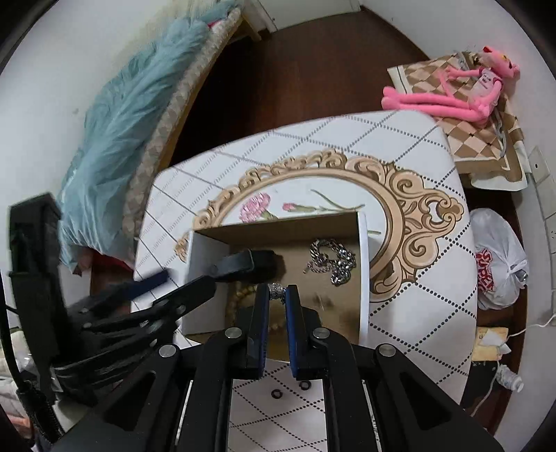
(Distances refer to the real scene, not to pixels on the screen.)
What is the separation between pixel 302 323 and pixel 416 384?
5.2 cm

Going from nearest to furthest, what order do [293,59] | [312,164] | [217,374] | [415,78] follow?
1. [217,374]
2. [312,164]
3. [415,78]
4. [293,59]

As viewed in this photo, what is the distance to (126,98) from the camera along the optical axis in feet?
1.79

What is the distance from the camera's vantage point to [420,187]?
0.20 meters

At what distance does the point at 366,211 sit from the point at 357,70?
109.7 cm

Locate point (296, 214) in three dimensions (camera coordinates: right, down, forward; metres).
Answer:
(0.024, -0.026, 0.258)

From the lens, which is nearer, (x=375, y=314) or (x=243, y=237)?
(x=375, y=314)

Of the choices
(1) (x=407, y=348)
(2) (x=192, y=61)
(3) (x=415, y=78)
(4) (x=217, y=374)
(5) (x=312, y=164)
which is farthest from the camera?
(2) (x=192, y=61)

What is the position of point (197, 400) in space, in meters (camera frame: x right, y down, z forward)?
(-0.021, 0.044, 0.042)

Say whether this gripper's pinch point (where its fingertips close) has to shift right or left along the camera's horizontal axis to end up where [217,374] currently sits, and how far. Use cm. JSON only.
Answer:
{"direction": "left", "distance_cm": 1.9}

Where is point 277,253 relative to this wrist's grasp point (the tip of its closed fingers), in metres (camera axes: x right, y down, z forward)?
(0.000, -0.017, 0.124)

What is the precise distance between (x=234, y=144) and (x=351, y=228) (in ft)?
0.85

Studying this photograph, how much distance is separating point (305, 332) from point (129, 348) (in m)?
0.09

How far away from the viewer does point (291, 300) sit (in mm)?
101

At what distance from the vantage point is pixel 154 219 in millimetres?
397

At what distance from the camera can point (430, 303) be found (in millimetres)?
166

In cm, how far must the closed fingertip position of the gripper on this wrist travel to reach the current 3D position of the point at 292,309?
3.6

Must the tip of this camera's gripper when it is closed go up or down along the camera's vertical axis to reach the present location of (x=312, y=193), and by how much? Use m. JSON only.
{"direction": "up", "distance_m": 0.090}

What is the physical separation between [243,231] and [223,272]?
48mm

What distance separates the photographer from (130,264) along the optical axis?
20.58 inches

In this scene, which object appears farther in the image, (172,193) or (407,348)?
(172,193)

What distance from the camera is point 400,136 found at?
0.22 metres

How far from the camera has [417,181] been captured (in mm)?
201

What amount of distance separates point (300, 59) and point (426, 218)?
4.620 feet

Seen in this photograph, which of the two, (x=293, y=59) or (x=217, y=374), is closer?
(x=217, y=374)

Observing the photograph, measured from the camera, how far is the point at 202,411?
39 millimetres

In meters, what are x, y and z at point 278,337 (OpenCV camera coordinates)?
(0.002, 0.102, 0.202)
